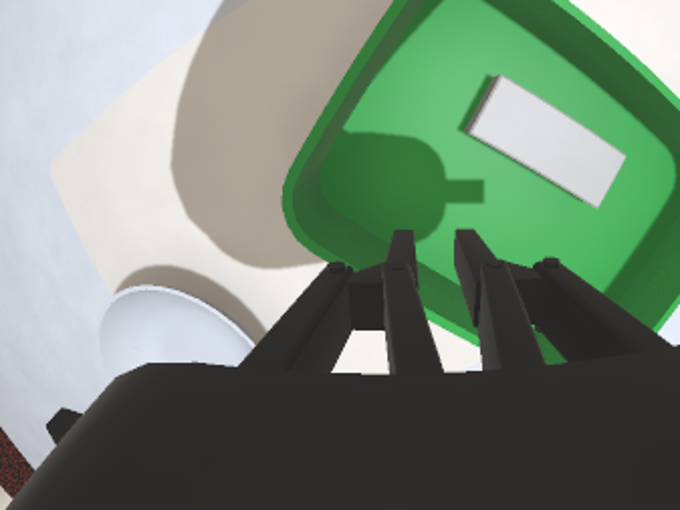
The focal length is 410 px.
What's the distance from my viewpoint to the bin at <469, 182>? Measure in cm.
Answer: 21.4 centimeters
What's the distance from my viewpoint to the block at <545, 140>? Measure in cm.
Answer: 18.0 centimeters
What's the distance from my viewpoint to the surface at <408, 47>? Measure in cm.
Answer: 19.4 centimeters
